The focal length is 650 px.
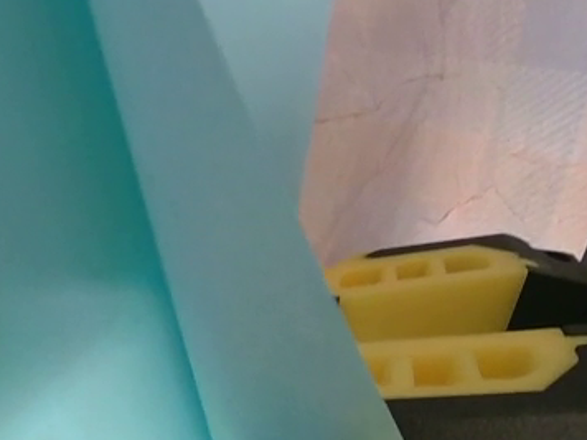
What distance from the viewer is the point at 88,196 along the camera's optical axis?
9.9 centimetres

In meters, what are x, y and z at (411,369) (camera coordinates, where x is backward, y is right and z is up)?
(-0.108, 0.020, -0.025)

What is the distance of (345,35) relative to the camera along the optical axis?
0.146 m

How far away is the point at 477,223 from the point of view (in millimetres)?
259

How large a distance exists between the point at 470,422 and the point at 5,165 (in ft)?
0.245

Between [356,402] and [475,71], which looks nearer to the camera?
[356,402]

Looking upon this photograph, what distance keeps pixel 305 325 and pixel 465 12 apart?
139mm

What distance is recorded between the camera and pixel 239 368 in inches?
3.81

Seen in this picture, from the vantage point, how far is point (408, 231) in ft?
0.673

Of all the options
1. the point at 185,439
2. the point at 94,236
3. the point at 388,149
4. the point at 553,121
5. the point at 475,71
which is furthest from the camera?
the point at 553,121

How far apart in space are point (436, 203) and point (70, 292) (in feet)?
0.474

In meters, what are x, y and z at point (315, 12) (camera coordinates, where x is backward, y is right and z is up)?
(-0.135, 0.004, 0.042)

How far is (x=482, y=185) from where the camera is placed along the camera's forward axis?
0.252 metres

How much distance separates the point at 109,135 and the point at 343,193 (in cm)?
7.7

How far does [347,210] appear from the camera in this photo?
0.169 meters

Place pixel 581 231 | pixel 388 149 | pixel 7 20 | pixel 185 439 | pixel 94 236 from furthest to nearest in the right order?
pixel 581 231 → pixel 388 149 → pixel 185 439 → pixel 94 236 → pixel 7 20

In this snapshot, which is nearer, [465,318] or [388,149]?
[465,318]

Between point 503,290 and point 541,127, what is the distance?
0.181m

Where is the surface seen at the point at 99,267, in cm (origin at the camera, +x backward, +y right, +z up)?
(-10.5, -3.2, -0.8)

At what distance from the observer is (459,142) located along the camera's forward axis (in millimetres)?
220

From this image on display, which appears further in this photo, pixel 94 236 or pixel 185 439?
pixel 185 439

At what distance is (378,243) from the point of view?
0.623ft

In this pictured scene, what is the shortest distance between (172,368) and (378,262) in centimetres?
5.5
